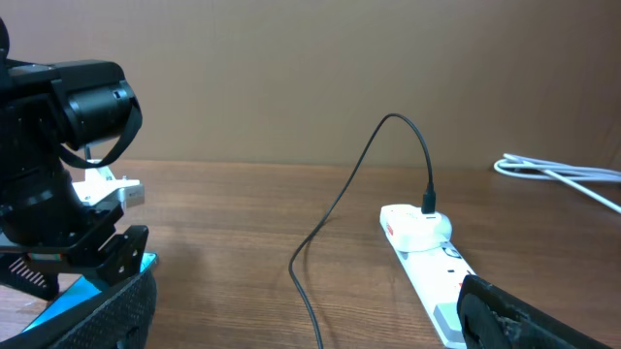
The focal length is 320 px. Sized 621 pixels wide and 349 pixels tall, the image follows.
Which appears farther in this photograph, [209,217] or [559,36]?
[559,36]

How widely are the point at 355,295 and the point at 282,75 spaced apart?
408 millimetres

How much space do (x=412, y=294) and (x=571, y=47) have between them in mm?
501

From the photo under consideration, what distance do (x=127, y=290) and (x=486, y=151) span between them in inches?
26.24

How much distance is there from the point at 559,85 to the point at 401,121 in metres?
0.272

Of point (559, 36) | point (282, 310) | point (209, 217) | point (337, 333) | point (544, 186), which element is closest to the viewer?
point (337, 333)

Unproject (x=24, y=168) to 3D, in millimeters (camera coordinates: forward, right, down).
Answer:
(224, -203, -4)

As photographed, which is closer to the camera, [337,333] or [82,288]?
[337,333]

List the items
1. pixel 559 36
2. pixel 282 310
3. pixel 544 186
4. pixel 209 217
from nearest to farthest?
pixel 282 310 → pixel 209 217 → pixel 559 36 → pixel 544 186

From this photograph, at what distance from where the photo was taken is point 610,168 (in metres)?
0.597

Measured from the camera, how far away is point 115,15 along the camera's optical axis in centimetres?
55.7

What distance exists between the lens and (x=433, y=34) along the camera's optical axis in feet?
1.730

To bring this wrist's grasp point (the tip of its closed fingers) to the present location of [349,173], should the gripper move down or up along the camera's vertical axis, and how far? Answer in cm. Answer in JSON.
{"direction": "up", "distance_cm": 3.6}

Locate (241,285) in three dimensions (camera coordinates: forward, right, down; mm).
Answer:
(346, -73, 123)

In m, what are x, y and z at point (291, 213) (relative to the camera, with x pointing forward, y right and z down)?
(0.477, -0.024, 0.061)

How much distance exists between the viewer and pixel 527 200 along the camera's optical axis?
0.514 metres

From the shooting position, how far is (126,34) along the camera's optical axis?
1.871ft

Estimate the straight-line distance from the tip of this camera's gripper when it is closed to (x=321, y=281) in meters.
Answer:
0.270

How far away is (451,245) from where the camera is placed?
370 millimetres

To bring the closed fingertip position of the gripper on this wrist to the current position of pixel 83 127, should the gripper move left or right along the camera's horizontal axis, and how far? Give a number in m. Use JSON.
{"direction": "left", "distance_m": 0.176}

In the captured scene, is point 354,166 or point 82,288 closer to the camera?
point 82,288

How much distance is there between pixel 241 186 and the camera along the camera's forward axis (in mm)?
555

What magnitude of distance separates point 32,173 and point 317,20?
45.7 cm

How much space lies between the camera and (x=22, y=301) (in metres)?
0.324

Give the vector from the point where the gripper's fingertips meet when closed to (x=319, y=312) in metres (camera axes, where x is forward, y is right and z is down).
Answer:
(0.218, 0.012, 0.104)

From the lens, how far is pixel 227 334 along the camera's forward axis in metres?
0.291

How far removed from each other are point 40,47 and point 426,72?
0.723m
